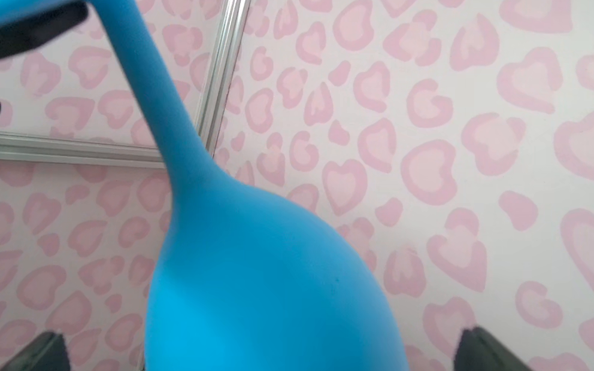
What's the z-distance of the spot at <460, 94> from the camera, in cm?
47.9 cm
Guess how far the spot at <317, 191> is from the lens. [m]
0.601 m
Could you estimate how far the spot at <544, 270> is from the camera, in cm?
43.1 cm
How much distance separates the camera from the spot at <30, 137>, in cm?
52.5 cm
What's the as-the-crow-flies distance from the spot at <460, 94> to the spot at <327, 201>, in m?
0.221 m
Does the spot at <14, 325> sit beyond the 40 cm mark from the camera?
Yep
